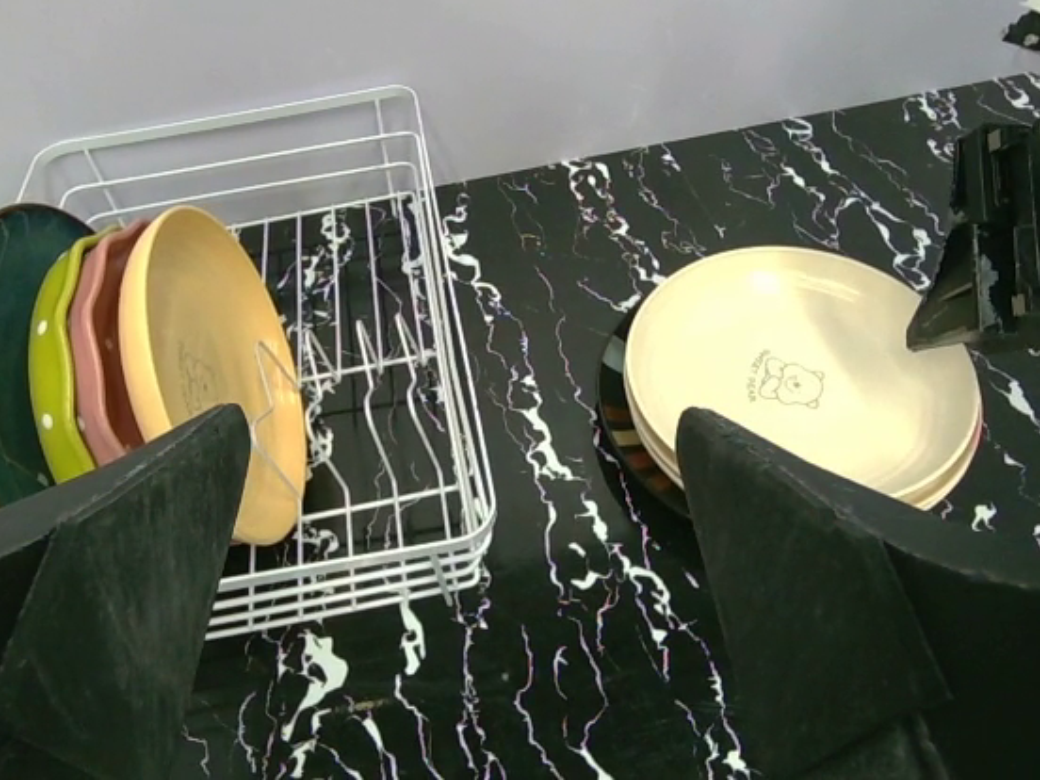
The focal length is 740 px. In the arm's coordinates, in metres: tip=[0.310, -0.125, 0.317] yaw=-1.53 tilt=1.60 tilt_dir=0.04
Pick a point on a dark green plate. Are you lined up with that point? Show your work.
Dark green plate: pixel (8, 253)
Spot straight below the gripper: (521, 769)
Error right in the picture ~ -0.250 m
Error up in the picture ~ 0.196 m
Picture right, in the arm's axes = (cos(yaw), sin(yaw)) = (cos(-1.53), sin(-1.53)) = (0.041, -0.999)
Picture up, in the arm's axes = (-sin(yaw), cos(yaw)) = (0.999, 0.041)
Move = error right * picture right + error up * picture up = -0.250 * (0.041, -0.999) + 0.196 * (0.999, 0.041) = (0.186, 0.258) m
Goal = tip + move = (0.310, -0.125) + (0.186, 0.258) = (0.496, 0.133) m
Distance to move = sqrt(0.186**2 + 0.258**2) = 0.318 m
Lined up (within 0.02 m)? 0.318 >= 0.02, so no
